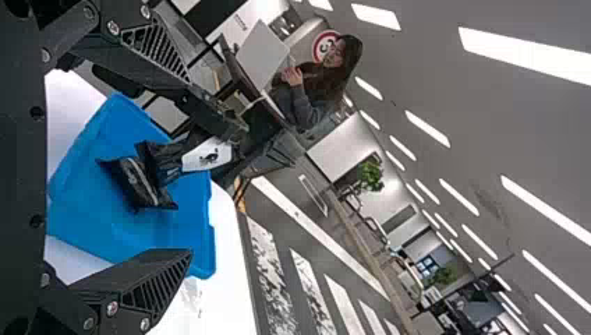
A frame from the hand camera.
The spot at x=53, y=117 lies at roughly fifty centimetres from the camera.
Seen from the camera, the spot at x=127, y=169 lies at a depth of forty-nine centimetres.
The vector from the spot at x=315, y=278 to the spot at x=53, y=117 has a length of three hundred twenty-eight centimetres.
